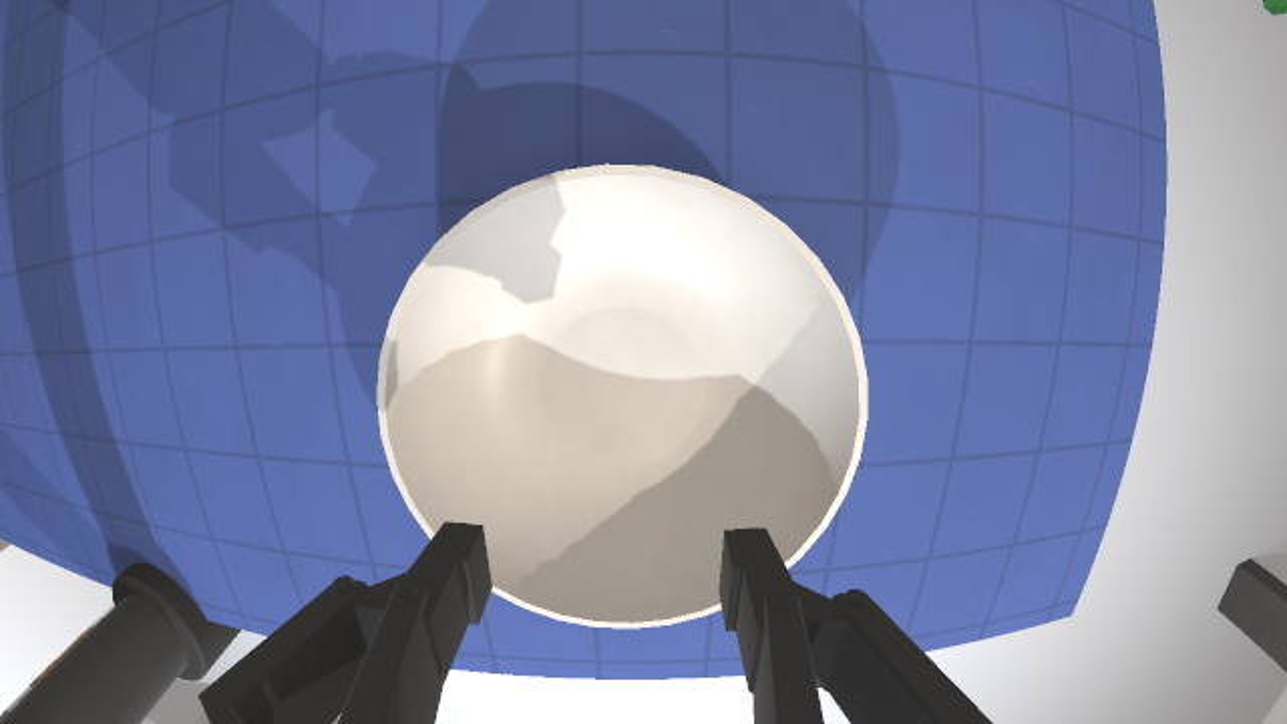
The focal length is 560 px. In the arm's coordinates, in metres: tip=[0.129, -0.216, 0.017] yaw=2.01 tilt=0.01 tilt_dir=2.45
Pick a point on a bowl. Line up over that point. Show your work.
Bowl: pixel (622, 391)
Where the gripper would land: (616, 430)
Error right in the image ≈ 0.002 m
Error up in the image ≈ 0.017 m
Image right, in the arm's axes = (cos(yaw), sin(yaw)) = (cos(2.01), sin(2.01)) = (-0.425, 0.905)
Image up, in the arm's axes = (-sin(yaw), cos(yaw)) = (-0.905, -0.425)
Move = error right × image right + error up × image up = 0.002 × (-0.425, 0.905) + 0.017 × (-0.905, -0.425) = (-0.016, -0.005) m
Goal = tip + move = (0.129, -0.216) + (-0.016, -0.005) = (0.113, -0.221) m
Distance to move = √((-0.016)² + (-0.005)²) = 0.017 m
Lined up to begin with (within 0.02 m)? 0.017 < 0.02, so yes
